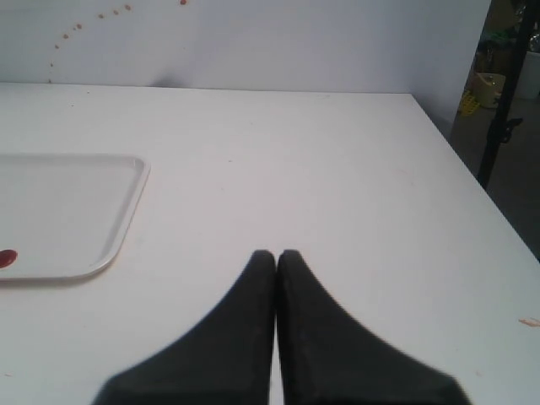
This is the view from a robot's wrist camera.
(1) Camera-to-point at (393, 267) range?
Solution: 37.1 cm
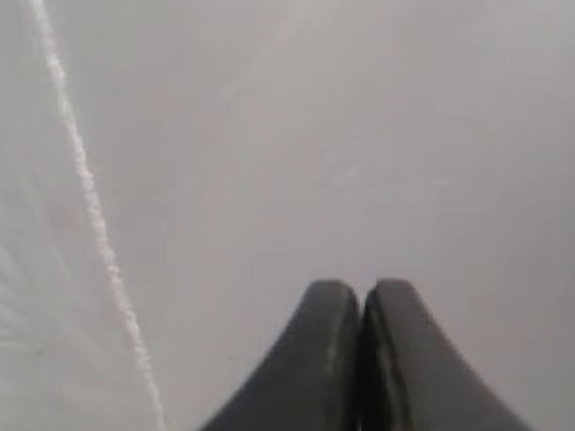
(2) Camera-to-point at (139, 306) range?
Solution: 58.6 cm
